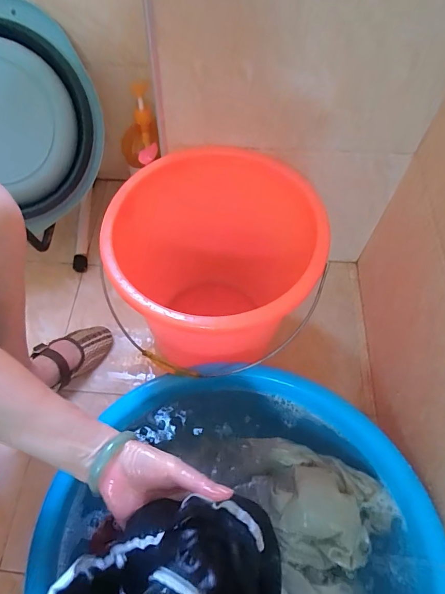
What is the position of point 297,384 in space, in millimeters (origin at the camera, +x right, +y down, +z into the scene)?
(105, 129, 564)

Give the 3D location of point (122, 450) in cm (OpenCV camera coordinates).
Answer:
(-10.1, 15.3, 36.6)

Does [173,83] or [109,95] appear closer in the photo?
[173,83]

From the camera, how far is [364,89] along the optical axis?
606 mm

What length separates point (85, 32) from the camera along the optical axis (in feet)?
2.371

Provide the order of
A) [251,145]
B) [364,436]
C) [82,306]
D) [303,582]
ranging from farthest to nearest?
[82,306] > [251,145] > [364,436] > [303,582]

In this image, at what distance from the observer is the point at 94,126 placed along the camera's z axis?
74.0 cm

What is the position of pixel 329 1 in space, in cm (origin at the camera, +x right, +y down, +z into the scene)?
(12.4, -35.2, 50.0)

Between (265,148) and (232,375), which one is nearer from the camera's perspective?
(232,375)

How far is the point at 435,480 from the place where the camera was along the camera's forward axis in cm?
52.9

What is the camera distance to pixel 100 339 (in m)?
0.741

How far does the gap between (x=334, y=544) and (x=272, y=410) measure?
7.18 inches

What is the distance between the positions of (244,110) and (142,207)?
0.257 metres

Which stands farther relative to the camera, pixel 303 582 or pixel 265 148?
pixel 265 148

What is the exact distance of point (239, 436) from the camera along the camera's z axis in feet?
1.839

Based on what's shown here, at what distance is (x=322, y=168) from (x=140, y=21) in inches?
15.79

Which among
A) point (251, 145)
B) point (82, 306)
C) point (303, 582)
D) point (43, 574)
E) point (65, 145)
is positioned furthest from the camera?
point (82, 306)

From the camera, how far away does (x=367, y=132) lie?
0.645 m

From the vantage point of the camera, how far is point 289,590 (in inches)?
18.13

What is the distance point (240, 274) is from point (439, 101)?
0.410 metres

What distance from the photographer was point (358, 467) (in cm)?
53.7

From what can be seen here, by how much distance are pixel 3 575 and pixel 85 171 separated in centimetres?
72.0

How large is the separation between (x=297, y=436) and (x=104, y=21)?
0.781 metres
